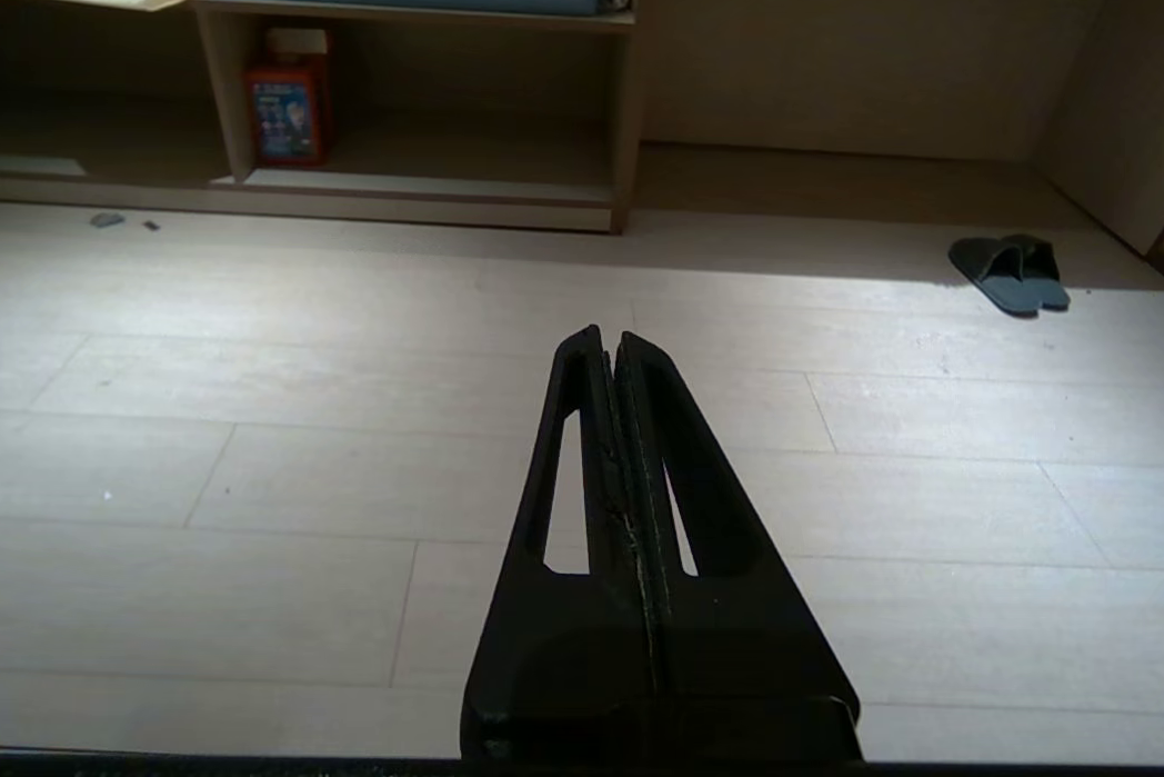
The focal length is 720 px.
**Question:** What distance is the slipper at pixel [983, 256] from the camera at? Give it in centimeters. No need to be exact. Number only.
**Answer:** 149

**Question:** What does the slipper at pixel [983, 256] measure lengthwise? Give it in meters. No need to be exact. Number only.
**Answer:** 0.21

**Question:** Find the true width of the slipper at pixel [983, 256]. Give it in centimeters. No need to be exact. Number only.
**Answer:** 12

